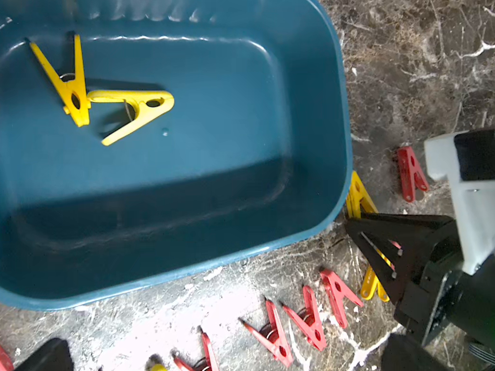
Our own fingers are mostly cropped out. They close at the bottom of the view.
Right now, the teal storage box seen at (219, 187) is 17.2 centimetres from the gripper tips.
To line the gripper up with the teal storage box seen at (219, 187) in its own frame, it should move 0.3 centimetres left and 4.4 centimetres down.
